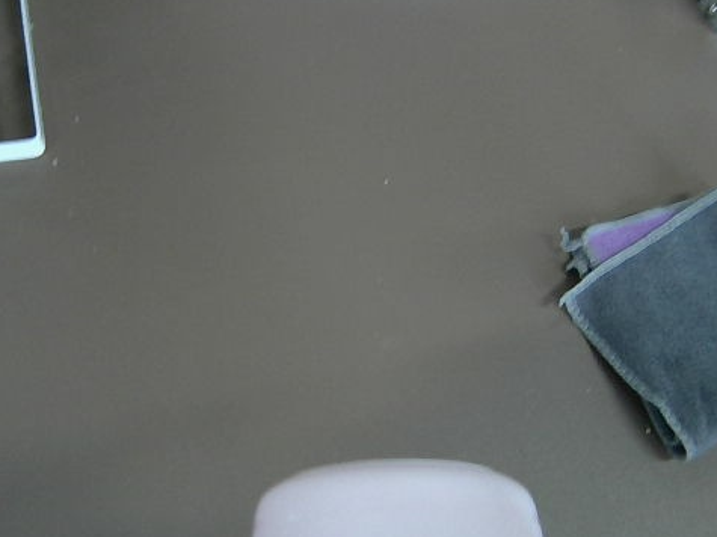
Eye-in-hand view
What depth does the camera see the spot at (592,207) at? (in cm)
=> 41.6cm
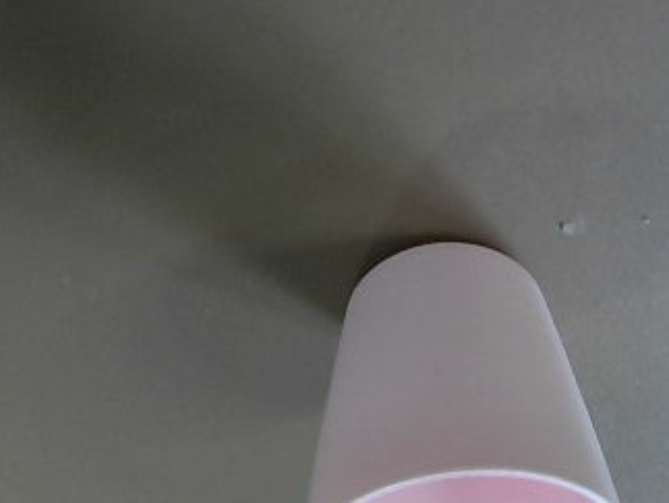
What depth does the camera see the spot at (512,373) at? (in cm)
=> 21.6cm
